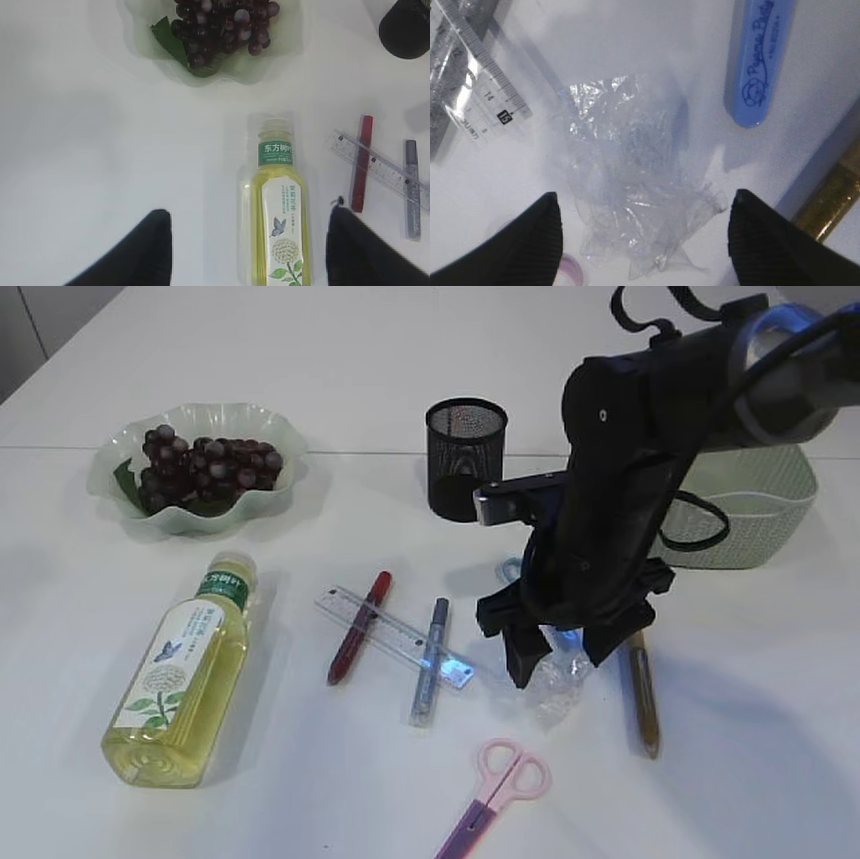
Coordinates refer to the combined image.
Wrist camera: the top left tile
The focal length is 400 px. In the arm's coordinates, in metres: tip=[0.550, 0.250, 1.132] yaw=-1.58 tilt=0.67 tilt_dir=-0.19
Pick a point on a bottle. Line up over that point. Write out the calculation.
Bottle: pixel (282, 227)
Spot straight below the gripper: (201, 246)
Gap right in the picture ≈ 0.083 m
Gap up in the picture ≈ 0.021 m
Picture right, in the arm's axes = (cos(yaw), sin(yaw)) = (cos(-1.58), sin(-1.58)) = (-0.009, -1.000)
Picture up, in the arm's axes = (-sin(yaw), cos(yaw)) = (1.000, -0.009)
Move = gap right × picture right + gap up × picture up = 0.083 × (-0.009, -1.000) + 0.021 × (1.000, -0.009) = (0.020, -0.083) m
New position = tip + move = (0.550, 0.250) + (0.020, -0.083) = (0.570, 0.167) m
Distance to move = √(0.020² + (-0.083)²) = 0.085 m
Lined up to begin with (within 0.02 m)? 0.085 ≥ 0.02, so no
